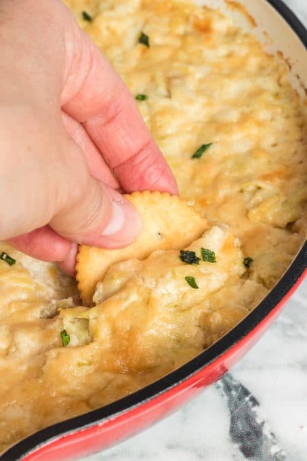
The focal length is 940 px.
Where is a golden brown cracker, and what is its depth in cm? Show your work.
Pixel: (153, 237)
Opposite edges: (77, 279), (191, 206)
Size in pixels = √((191 - 77)² + (279 - 206)²) = 135 px
Physical size ≈ 4.5 cm
Distance = focal length · physical size / size in pixels = 940 · 4.5 / 135 = 31.3 cm
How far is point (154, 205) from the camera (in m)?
0.315
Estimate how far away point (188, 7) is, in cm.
39.1
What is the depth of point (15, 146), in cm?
23.9
